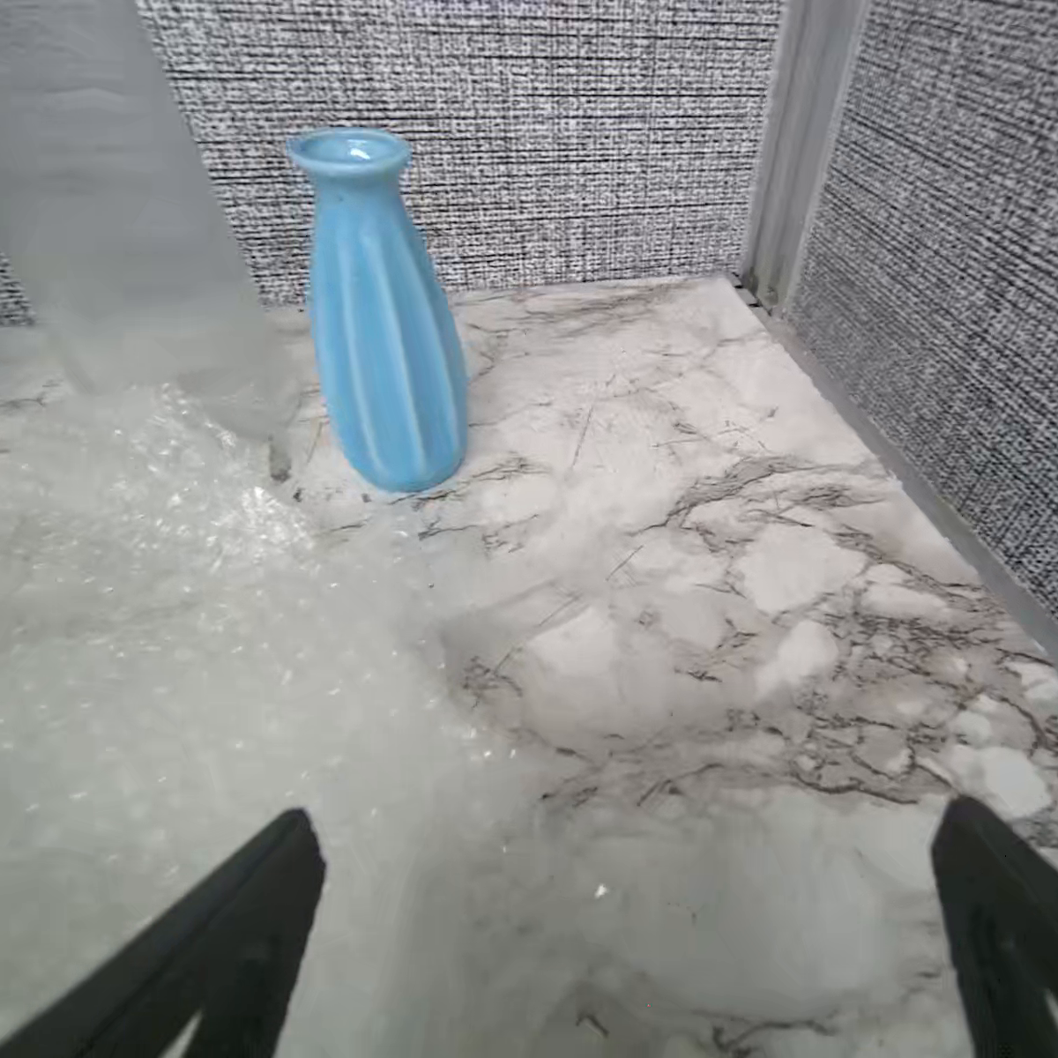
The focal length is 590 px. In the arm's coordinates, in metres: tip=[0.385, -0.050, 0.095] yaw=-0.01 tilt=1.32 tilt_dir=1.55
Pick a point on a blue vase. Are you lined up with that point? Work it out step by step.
Blue vase: pixel (387, 346)
Spot straight below the gripper: (599, 995)
Gap right in the image ≈ -0.083 m
Gap up in the image ≈ 0.164 m
Image right, in the arm's axes = (cos(yaw), sin(yaw)) = (cos(-0.01), sin(-0.01)) = (1.000, -0.010)
Image up, in the arm's axes = (-sin(yaw), cos(yaw)) = (0.010, 1.000)
Move = gap right × image right + gap up × image up = -0.083 × (1.000, -0.010) + 0.164 × (0.010, 1.000) = (-0.081, 0.165) m
Goal = tip + move = (0.385, -0.050) + (-0.081, 0.165) = (0.304, 0.115) m
Distance to move = √((-0.081)² + 0.165²) = 0.184 m
Lined up (within 0.02 m)? 0.184 ≥ 0.02, so no
